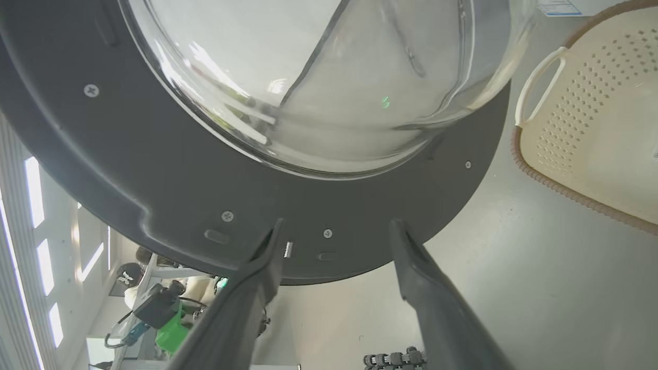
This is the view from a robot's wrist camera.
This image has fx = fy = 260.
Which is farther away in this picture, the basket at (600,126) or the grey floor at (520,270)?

The grey floor is more distant.

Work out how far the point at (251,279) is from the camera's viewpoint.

Close to 3in.

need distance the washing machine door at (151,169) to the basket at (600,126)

Looks like 22in.

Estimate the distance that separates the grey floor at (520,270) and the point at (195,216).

Estimated: 21in.

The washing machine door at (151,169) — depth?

The washing machine door at (151,169) sits about 6in away.

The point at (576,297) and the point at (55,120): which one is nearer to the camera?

The point at (55,120), by the look of it.

